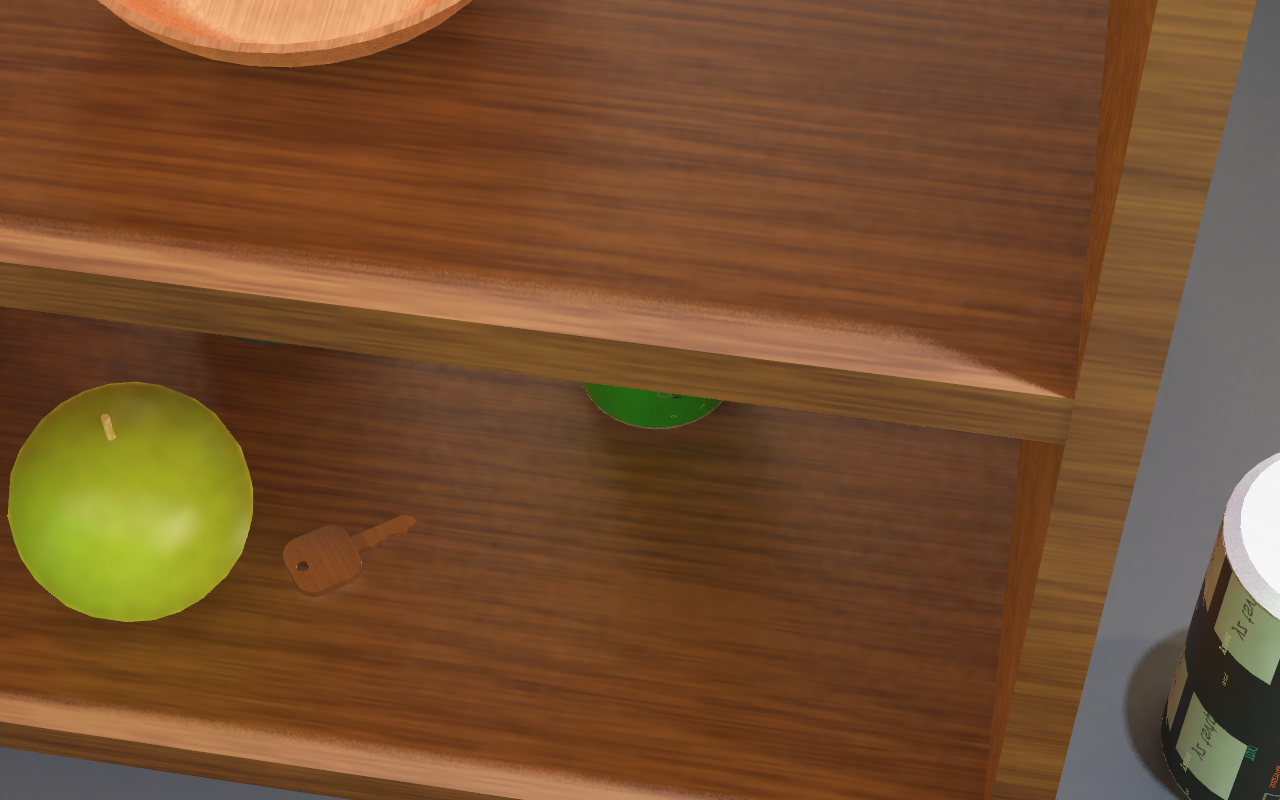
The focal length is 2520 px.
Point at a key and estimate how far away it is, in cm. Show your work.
Position in the image: (336, 554)
Edges: (290, 574), (415, 521)
Apparent size = sqrt((415 - 290)**2 + (574 - 521)**2) = 136 px
Actual size ~ 4.4 cm
Depth = focal length * actual size / apparent size = 2520 * 4.4 / 136 = 81.5 cm
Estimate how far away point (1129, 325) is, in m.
0.535
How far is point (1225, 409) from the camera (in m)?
0.867
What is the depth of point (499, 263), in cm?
58.5
